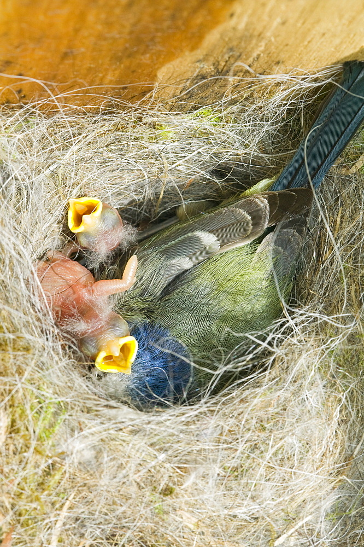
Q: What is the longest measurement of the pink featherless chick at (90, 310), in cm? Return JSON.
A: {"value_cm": 3.9}
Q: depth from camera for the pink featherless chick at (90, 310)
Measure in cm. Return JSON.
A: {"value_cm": 15.6}
